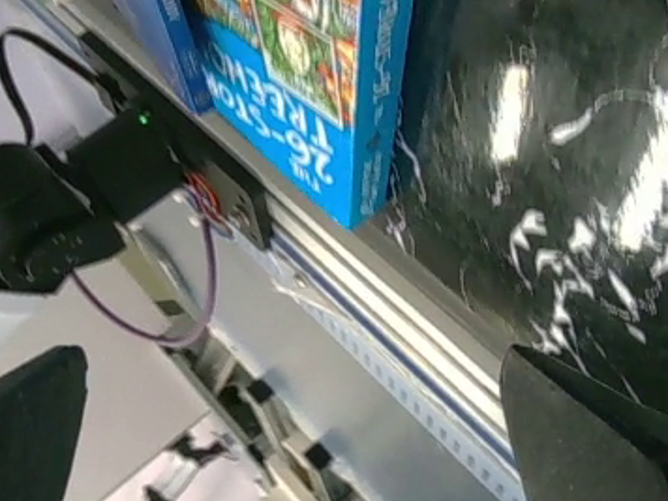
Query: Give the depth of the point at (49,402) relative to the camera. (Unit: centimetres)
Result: Roughly 12.5 cm from the viewpoint.
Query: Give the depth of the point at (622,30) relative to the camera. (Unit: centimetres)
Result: Roughly 16.0 cm from the viewpoint.
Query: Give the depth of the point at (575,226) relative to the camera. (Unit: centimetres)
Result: Roughly 21.5 cm from the viewpoint.
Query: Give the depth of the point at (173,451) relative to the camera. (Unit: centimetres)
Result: Roughly 315.3 cm from the viewpoint.
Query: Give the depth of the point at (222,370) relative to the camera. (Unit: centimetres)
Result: Roughly 255.0 cm from the viewpoint.
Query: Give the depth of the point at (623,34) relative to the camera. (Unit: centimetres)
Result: Roughly 16.0 cm from the viewpoint.
